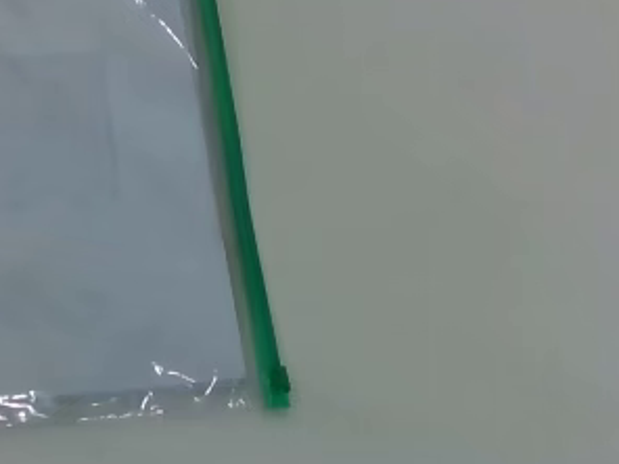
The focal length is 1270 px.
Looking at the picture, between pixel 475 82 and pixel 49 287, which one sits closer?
pixel 49 287

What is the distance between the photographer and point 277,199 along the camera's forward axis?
0.591m

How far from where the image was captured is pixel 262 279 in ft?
1.843

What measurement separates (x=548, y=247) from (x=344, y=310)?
104 millimetres

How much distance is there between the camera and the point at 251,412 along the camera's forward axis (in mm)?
524

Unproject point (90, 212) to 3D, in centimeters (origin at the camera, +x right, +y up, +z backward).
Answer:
(-9.9, 0.9, -57.3)

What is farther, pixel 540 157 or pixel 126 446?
pixel 540 157

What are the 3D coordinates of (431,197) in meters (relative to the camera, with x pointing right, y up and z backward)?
(0.057, 0.016, -0.603)

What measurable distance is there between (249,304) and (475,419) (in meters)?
0.109

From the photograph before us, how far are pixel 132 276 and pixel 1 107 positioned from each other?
4.48 inches

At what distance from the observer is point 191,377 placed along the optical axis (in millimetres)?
529

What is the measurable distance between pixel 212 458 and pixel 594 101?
0.914ft

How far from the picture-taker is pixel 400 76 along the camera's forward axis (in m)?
0.647

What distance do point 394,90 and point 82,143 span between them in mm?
157

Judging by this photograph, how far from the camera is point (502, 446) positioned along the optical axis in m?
0.529

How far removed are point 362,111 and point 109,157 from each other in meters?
0.127

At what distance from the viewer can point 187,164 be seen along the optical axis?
59.6 centimetres

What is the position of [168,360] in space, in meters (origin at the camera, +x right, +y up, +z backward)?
(-0.060, -0.054, -0.532)

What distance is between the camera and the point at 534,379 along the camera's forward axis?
55.0 centimetres

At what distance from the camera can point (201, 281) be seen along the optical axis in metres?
0.558

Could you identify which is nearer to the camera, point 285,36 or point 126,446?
point 126,446
